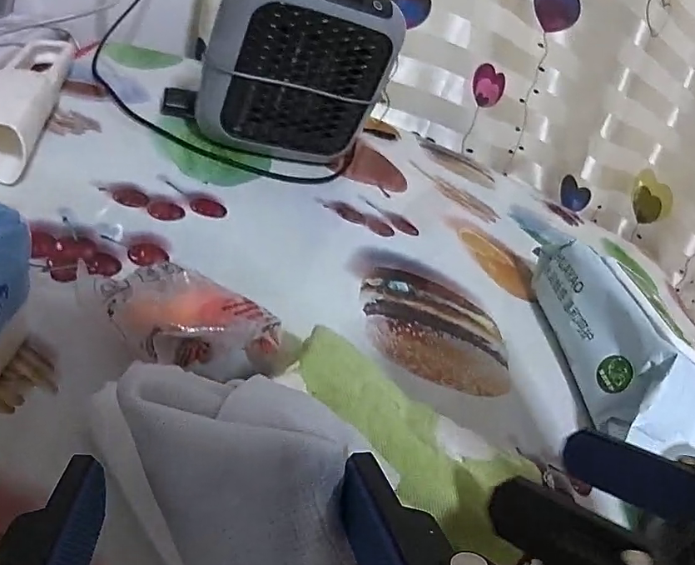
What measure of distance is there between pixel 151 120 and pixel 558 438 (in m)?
0.324

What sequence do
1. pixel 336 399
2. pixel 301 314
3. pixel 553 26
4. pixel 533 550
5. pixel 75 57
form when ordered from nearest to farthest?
pixel 533 550, pixel 336 399, pixel 301 314, pixel 75 57, pixel 553 26

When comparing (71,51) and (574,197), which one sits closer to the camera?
(71,51)

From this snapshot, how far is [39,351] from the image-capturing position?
0.160 meters

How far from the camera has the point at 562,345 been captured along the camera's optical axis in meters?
0.311

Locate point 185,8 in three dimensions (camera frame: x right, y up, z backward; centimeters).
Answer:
(-15.6, 30.1, -48.1)

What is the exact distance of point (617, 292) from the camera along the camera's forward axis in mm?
287

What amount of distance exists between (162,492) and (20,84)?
258mm

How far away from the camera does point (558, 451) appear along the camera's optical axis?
0.802ft

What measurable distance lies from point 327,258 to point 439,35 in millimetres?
341

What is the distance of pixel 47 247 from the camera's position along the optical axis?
0.199 meters

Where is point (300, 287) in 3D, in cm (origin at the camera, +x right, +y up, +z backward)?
(-2.3, -0.3, -25.0)

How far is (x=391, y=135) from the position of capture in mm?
489

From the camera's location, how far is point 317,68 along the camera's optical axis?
0.301m

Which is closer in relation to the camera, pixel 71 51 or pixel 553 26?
pixel 71 51

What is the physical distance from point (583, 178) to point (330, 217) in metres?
0.446

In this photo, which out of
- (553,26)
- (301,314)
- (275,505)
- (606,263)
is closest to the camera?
(275,505)

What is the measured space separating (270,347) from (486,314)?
172 mm

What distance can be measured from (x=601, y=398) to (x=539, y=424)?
0.048 m

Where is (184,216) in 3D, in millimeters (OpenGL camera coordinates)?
(-83, 35, -255)

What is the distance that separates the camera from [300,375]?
0.528 feet

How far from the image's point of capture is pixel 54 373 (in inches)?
6.16

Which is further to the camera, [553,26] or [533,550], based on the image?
[553,26]
